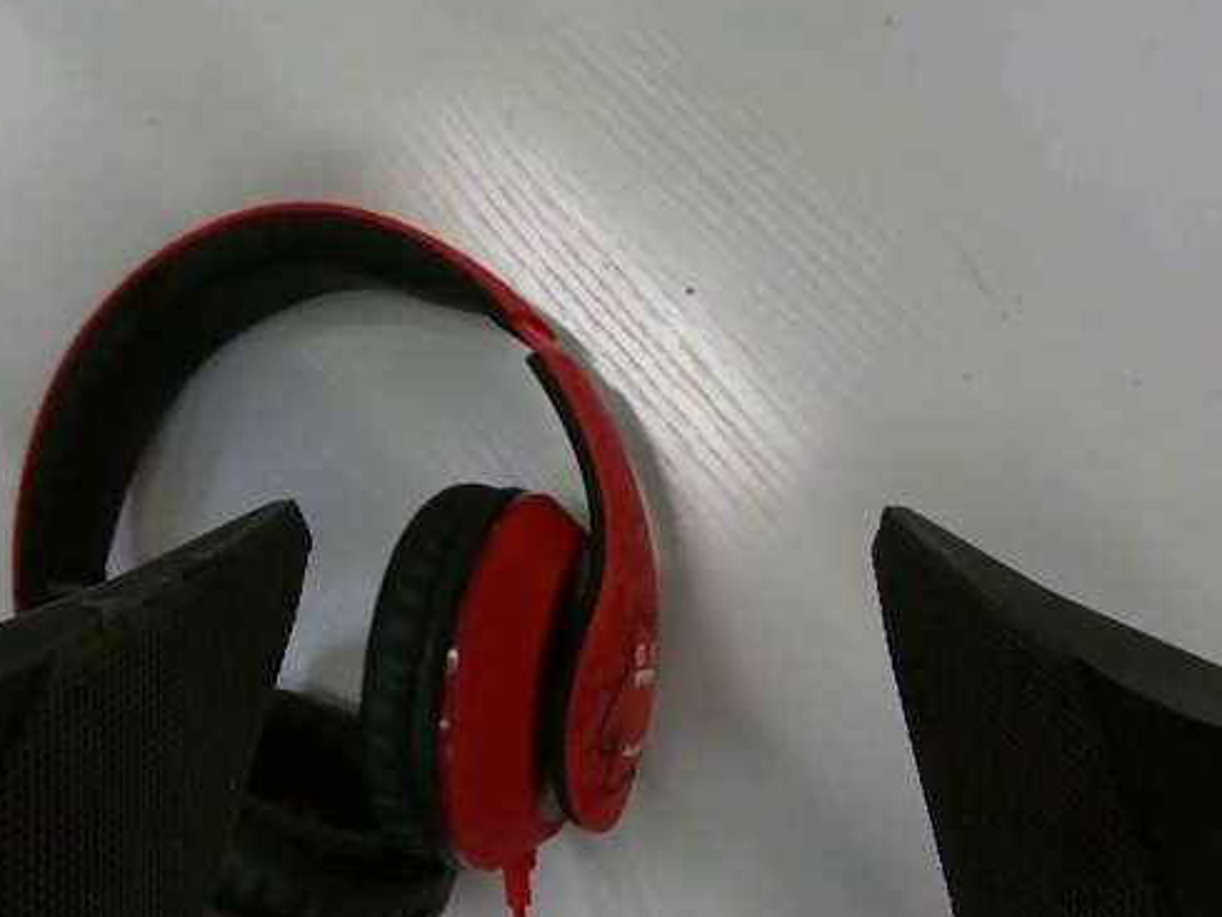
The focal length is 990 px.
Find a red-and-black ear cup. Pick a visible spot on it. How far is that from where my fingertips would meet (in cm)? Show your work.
Where the fingertips would meet: at (585, 528), depth ≈ 14.9 cm
Red-and-black ear cup: at (438, 548), depth ≈ 21.2 cm
Ahead = object depth − fingertip depth = 21.2 − 14.9 = 6.3 cm
Right of the fingertips ≈ -3.4 cm
Down from the fingertips ≈ 1.2 cm
Straight-line distance = √(ahead² + right² + down²) = √(6.3² + (-3.4)² + 1.2²) = 7.3 cm
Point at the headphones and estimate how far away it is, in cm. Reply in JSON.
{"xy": [511, 658], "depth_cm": 20.7}
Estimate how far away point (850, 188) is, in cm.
27.5
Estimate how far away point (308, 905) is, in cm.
21.0
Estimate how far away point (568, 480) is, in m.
0.285
